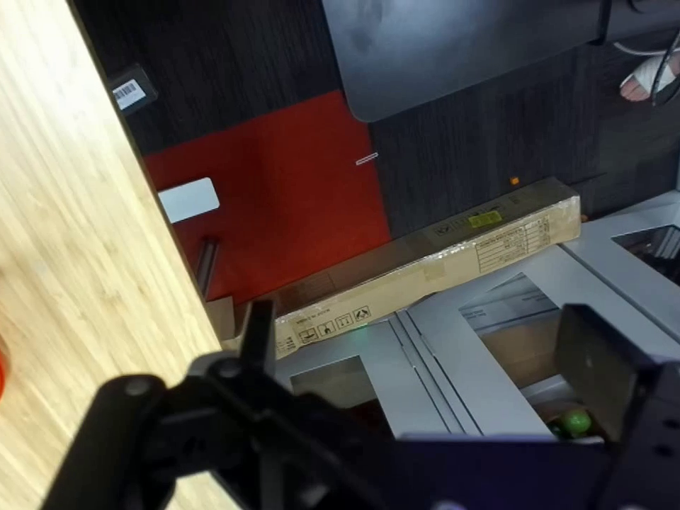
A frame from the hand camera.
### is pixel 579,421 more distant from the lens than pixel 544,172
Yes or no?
no

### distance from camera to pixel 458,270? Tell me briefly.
I'd say 142 cm.

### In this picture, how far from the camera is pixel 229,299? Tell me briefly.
It's roughly 144 cm from the lens.

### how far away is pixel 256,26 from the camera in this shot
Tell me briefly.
The camera is 110 cm from pixel 256,26.

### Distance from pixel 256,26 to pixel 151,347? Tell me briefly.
approx 91 cm

